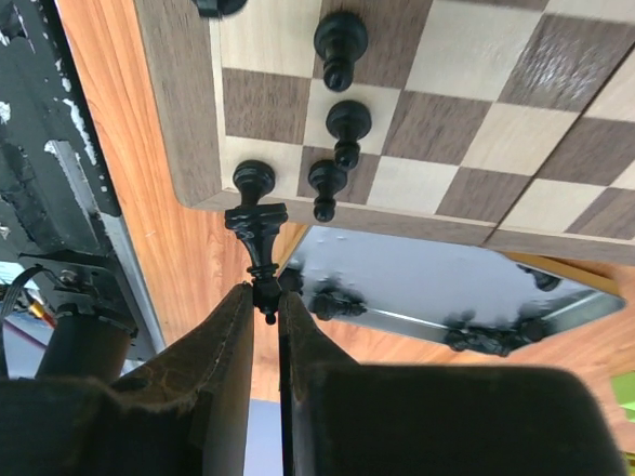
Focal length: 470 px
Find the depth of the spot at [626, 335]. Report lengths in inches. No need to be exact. About 14in.
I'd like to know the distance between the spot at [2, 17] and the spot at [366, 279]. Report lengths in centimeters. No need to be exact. About 24cm.
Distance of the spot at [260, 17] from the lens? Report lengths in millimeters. About 136mm.
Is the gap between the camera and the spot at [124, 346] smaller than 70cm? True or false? True.
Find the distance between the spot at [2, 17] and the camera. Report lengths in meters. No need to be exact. About 0.17m.
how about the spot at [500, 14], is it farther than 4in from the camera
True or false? True.
